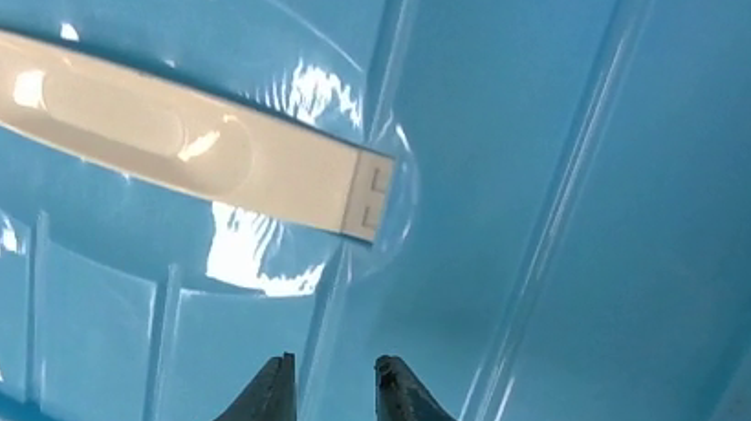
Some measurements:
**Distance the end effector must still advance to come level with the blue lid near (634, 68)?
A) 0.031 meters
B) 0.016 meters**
A)

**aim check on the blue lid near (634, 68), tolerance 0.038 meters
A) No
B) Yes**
A)

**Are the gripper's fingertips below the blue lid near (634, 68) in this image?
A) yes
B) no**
A)

